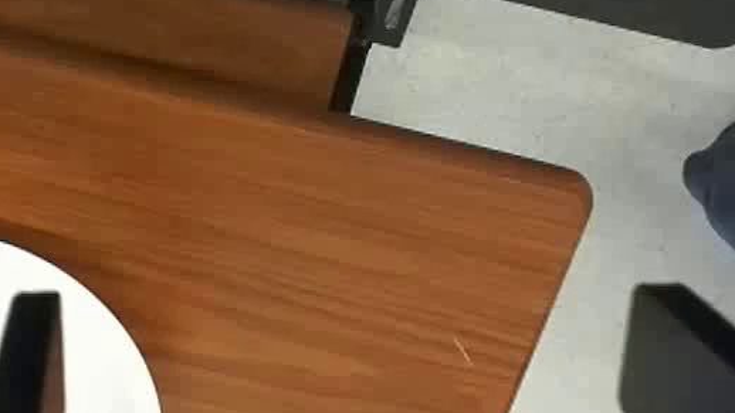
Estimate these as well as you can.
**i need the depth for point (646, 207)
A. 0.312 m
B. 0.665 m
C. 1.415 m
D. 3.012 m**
C

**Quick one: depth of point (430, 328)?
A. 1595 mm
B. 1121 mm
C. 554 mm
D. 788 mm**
C

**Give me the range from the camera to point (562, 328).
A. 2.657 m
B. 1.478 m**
B

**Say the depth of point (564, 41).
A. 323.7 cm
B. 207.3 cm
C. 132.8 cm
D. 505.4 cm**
C

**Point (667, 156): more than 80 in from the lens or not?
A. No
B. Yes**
A

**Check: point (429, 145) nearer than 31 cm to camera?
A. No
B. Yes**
A

